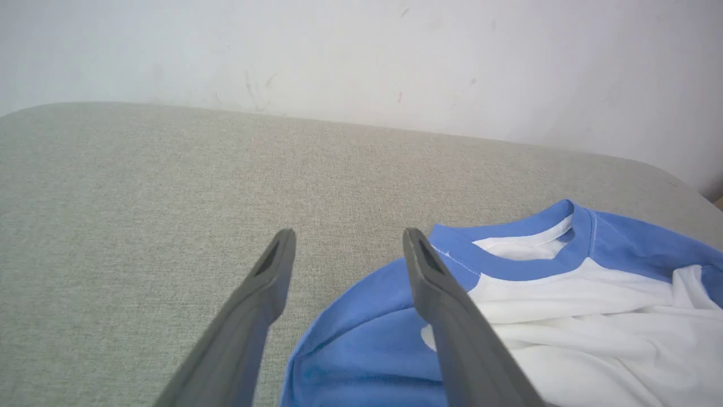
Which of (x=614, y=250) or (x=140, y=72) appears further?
(x=140, y=72)

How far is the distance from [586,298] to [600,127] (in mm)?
582

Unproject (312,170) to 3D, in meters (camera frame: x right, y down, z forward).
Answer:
(-0.050, -0.047, 0.285)

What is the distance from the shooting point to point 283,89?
0.487 meters

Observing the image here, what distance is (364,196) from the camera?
0.268 metres

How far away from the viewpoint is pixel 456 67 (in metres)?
0.477

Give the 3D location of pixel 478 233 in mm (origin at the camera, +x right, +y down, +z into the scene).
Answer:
(105, 15, 246)

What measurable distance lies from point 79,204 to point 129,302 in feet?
0.371

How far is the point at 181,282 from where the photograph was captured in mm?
180

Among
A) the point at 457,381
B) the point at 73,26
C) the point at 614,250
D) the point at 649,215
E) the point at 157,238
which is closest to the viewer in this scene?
the point at 457,381

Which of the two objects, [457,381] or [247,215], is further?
[247,215]

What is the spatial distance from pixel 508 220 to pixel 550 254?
2.11 inches

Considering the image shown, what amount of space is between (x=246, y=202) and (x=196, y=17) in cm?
35.9

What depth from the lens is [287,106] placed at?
51.1 cm

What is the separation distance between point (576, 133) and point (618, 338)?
573 mm

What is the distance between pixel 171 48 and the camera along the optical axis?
42.5 cm

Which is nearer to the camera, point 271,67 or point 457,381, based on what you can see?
point 457,381

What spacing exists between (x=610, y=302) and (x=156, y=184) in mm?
384

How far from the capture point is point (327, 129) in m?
0.364

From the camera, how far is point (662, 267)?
0.750ft

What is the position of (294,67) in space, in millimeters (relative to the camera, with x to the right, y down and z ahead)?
(-113, -252, 461)

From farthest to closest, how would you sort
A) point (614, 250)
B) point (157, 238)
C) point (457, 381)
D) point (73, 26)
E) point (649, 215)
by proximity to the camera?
point (73, 26) → point (649, 215) → point (614, 250) → point (157, 238) → point (457, 381)

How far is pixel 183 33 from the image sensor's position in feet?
1.351
